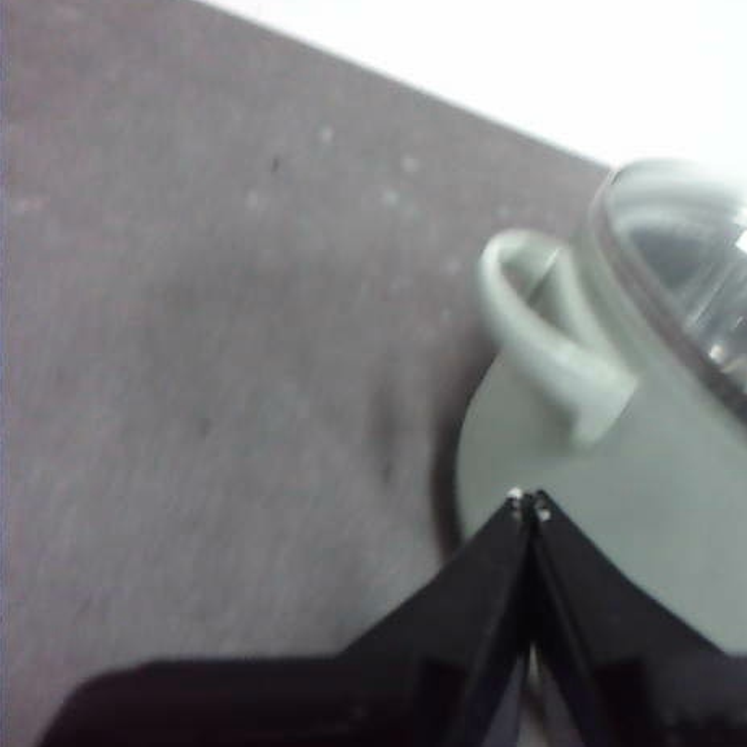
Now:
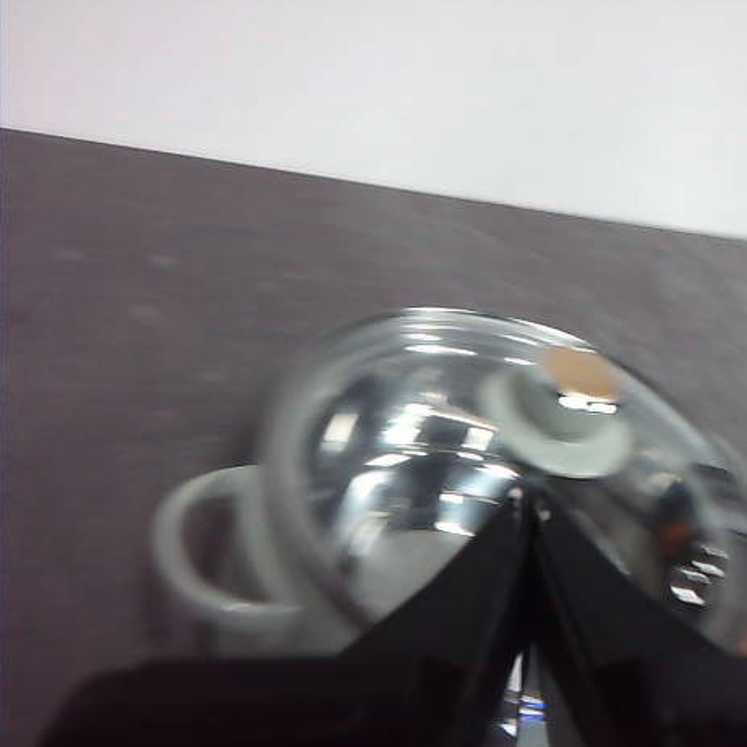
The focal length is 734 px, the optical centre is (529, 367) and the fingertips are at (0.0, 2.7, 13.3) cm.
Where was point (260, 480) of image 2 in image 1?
[571, 253]
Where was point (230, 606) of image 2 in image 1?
[562, 354]
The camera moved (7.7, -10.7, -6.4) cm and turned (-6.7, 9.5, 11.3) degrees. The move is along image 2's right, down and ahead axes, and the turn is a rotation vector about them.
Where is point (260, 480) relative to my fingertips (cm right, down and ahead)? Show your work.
In image 1: (571, 253)
Lens distortion: small
Corrected for the turn = (571, 253) rotated by (6.7, -9.5, -11.3) degrees = (416, 168)
Shift in y = 168 - 480 = -312 px
Pixels from centre = 168 - 367 = -199 px
Depth = (focal length * move down - pixels from centre * move ahead) / shift = (734 * (-10.7) - (-199) * (-6.4)) / (-312) = (-7853.8 - 1273.6) / (-312) = -9127.4 / (-312) = 29.3 cm
Right of the camera = (x - centre x) * depth / focal length = (260 - 529) * 29.3 / 734 = -10.7 cm
Down from the camera = (y - centre y) * depth / focal length = (480 - 367) * 29.3 / 734 = 4.5 cm
From the fingertips = (right, down, depth) - fingertips = (-10.7, 4.5, 29.3) - (0.0, 2.7, 13.3) = (-10.7, 1.8, 16.0) cm
Between the fingers? no
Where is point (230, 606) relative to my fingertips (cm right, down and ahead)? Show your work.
In image 1: (562, 354)
Lens distortion: small
Corrected for the turn = (562, 354) rotated by (6.7, -9.5, -11.3) degrees = (428, 273)
Shift in y = 273 - 606 = -333 px
Pixels from centre = 273 - 367 = -94 px
Depth = (focal length * move down - pixels from centre * move ahead) / shift = (734 * (-10.7) - (-94) * (-6.4)) / (-333) = (-7853.8 - 601.6) / (-333) = -8455.4 / (-333) = 25.4 cm
Right of the camera ≈ -10.2 cm
Down from the camera ≈ 8.2 cm
From the fingertips = (right, down, depth) - fingertips = (-10.2, 8.2, 25.4) - (0.0, 2.7, 13.3) = (-10.2, 5.5, 12.1) cm
Between the fingers? no
